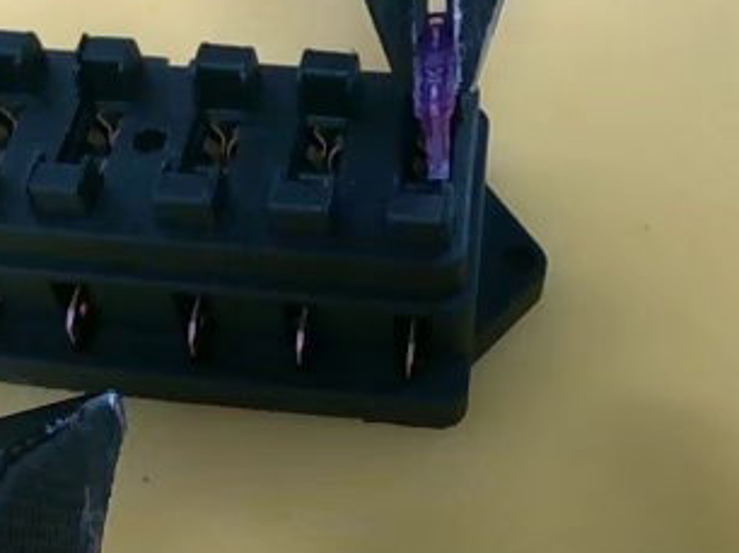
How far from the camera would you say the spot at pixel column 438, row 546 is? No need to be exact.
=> Around 12 cm.
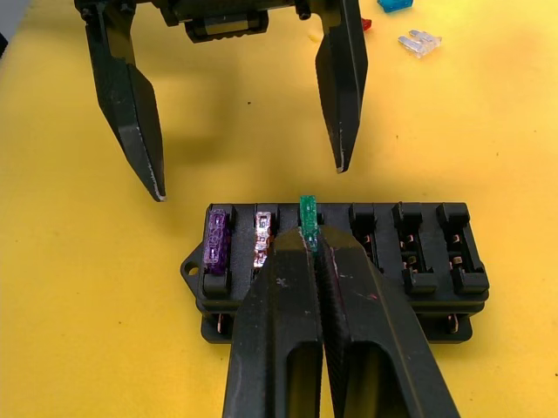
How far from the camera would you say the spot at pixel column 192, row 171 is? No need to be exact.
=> Around 16 cm.
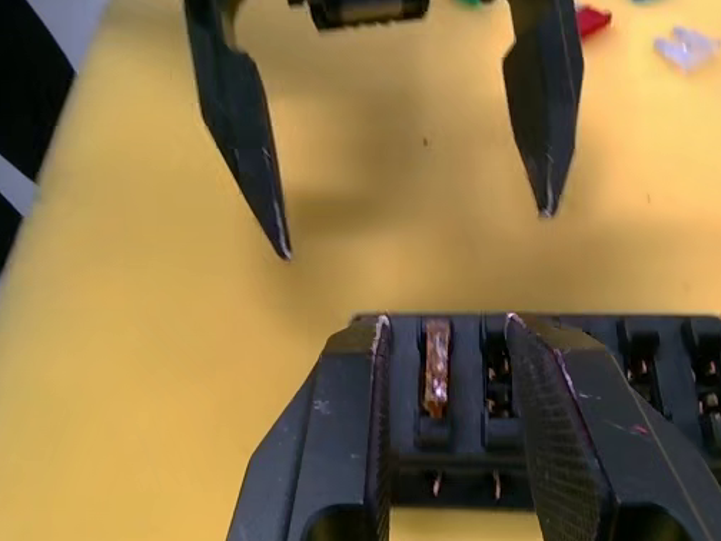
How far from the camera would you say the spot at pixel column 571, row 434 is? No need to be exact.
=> Around 7 cm.
